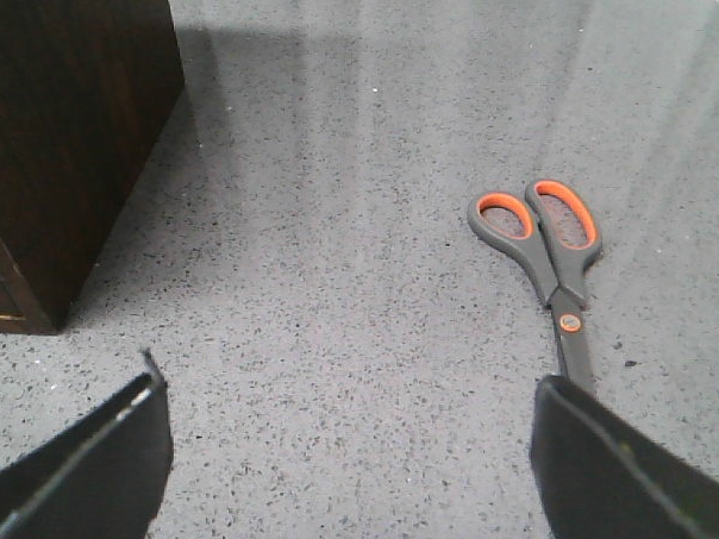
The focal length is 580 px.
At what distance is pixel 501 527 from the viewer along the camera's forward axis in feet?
0.829

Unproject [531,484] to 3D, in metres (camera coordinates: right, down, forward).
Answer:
(0.077, 0.096, 0.265)

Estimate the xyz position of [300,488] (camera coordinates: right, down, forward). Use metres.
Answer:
(-0.026, 0.097, 0.261)

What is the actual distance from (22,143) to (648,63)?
497mm

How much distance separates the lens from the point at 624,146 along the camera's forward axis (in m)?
0.434

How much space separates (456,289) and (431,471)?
4.33 inches

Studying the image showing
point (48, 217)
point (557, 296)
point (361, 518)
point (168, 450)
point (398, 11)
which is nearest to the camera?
point (168, 450)

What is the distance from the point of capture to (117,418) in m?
0.094

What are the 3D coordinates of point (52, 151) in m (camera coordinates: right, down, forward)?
(-0.150, -0.058, 0.287)

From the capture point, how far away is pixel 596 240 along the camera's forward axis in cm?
35.3

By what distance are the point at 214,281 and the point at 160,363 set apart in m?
0.058

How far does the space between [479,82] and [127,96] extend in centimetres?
28.1

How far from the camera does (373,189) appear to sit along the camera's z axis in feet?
1.303

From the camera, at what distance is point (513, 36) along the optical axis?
21.52 inches

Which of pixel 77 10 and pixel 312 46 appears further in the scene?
pixel 312 46

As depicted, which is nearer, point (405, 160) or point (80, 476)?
point (80, 476)

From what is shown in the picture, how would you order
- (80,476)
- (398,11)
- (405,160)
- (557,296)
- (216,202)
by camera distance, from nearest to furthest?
1. (80,476)
2. (557,296)
3. (216,202)
4. (405,160)
5. (398,11)

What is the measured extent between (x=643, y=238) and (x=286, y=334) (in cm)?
23.2

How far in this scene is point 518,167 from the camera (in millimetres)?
416

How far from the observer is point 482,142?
1.427ft

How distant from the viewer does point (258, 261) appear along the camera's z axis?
35.0 centimetres

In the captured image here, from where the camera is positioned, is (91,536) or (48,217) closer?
(91,536)
